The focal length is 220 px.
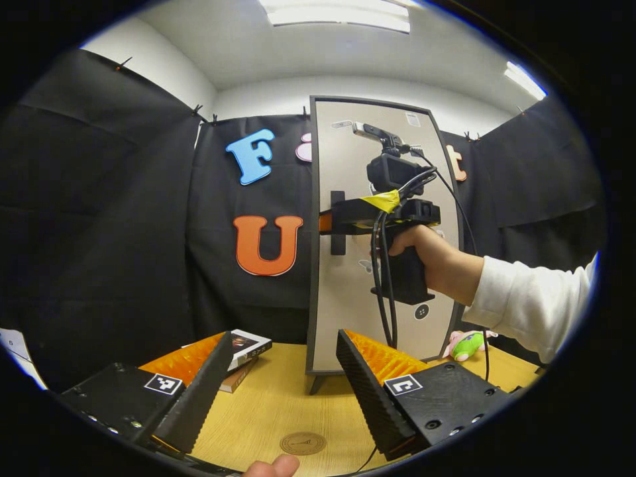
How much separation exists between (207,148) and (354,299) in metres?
1.052

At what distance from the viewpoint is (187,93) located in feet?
3.393

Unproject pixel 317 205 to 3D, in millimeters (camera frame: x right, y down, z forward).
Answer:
(0, -80, 440)

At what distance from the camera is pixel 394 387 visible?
68mm

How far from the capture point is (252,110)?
1340 millimetres

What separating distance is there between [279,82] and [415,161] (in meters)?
1.740

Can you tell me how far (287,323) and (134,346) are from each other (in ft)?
2.149

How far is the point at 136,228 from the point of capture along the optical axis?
22.48 inches

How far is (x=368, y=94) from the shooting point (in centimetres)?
131.7

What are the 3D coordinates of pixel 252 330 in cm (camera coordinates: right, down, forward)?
(-27.8, 46.4, 81.8)

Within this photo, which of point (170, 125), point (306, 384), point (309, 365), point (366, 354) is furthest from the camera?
point (170, 125)

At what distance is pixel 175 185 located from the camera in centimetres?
74.8

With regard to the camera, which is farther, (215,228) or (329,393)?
(215,228)

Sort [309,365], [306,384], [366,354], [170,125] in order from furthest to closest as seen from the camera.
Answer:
1. [170,125]
2. [306,384]
3. [309,365]
4. [366,354]

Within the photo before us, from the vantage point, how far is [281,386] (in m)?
0.466

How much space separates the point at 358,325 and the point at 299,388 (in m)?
0.306

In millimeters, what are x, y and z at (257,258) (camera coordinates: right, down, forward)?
(-249, 92, 845)

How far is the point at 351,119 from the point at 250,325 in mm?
937

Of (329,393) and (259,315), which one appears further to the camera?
(259,315)

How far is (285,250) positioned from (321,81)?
1.680 m

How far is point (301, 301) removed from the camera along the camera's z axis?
81.8 centimetres

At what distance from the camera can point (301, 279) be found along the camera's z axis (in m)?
0.830

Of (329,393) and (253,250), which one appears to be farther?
(253,250)
